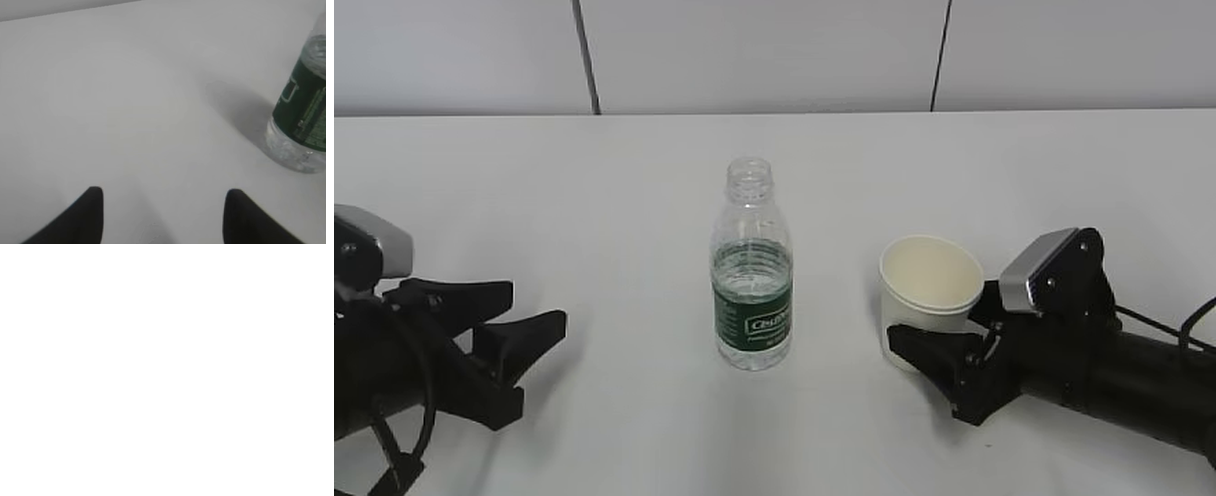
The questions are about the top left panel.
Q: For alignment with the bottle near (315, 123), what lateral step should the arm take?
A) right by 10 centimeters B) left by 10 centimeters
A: A
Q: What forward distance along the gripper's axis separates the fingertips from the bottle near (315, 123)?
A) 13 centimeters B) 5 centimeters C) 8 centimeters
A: C
